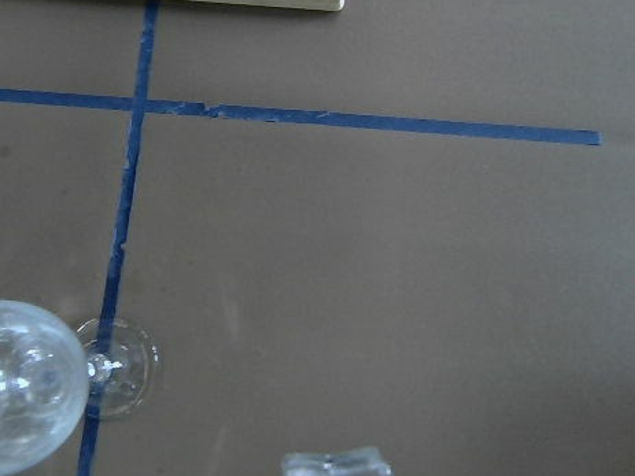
What's the extra depth of the spot at pixel (602, 121) beyond the spot at pixel (11, 432) in inches? Format: JSON
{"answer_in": 7.4}
From the camera, how far is the spot at pixel (147, 439) in inches? Format: JSON
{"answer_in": 16.5}
Estimate the distance between the camera and the spot at pixel (232, 301). In inches, please. Format: JSON
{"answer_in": 16.9}
Is the spot at pixel (475, 412) at less than 40 inches from the camera? Format: JSON
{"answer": true}
How far apart are the spot at pixel (475, 412) and the spot at pixel (399, 131) in real space, point to point in inches? Format: JSON
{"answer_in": 7.6}
